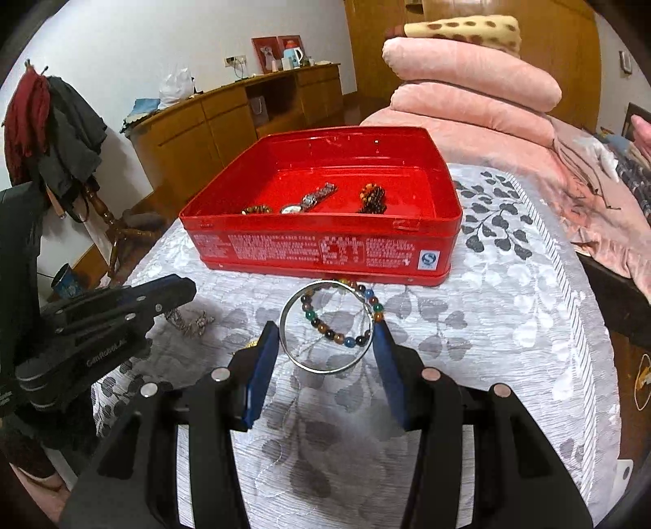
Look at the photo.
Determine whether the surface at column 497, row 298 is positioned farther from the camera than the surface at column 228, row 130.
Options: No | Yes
No
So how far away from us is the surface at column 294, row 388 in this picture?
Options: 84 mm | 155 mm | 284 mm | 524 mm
155 mm
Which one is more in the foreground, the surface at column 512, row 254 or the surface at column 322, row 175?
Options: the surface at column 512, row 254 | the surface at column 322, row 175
the surface at column 512, row 254
